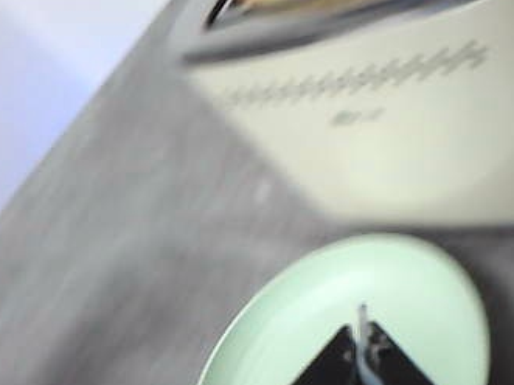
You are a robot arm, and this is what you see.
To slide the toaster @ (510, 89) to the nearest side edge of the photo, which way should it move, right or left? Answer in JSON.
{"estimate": "right"}
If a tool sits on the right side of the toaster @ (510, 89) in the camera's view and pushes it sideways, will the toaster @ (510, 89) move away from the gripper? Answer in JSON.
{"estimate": "no"}
